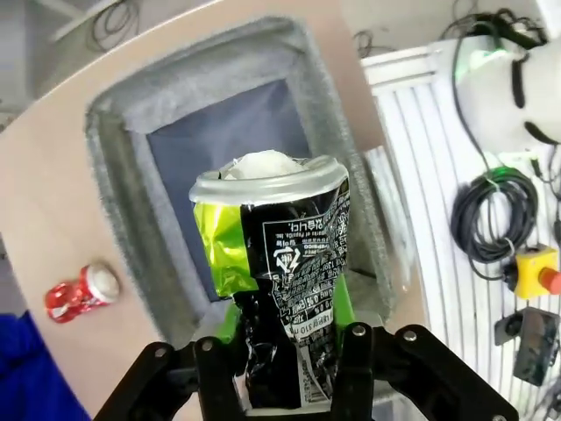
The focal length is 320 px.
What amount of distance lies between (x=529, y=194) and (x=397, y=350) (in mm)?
465

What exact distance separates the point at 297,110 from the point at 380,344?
0.250 meters

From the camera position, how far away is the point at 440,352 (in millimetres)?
92

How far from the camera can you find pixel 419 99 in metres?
0.420

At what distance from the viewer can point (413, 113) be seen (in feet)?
1.395

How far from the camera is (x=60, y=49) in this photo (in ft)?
4.028

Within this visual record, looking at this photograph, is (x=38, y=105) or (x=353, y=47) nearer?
(x=353, y=47)

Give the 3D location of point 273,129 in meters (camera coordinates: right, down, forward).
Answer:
(-0.008, -0.086, 0.310)

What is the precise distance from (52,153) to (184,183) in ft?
0.711

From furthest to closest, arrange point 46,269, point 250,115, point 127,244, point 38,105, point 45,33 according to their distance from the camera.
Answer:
point 45,33 → point 46,269 → point 38,105 → point 250,115 → point 127,244

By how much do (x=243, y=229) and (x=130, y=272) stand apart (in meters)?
0.208

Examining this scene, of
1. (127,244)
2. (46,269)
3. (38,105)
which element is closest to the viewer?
(127,244)

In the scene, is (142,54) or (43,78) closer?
(142,54)

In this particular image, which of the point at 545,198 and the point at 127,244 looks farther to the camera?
the point at 545,198

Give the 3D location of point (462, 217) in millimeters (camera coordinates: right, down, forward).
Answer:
(271, 3, 422)

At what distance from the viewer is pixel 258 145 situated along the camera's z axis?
314mm

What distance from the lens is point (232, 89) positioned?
0.985ft

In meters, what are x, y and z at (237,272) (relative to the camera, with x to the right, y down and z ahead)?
(-0.016, 0.021, 0.113)

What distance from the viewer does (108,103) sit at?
0.266 meters

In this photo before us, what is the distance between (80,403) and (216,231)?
58.8 centimetres

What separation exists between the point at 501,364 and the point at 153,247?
0.652m

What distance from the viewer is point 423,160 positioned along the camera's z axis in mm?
435

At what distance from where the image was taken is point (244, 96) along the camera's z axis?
30.4 centimetres
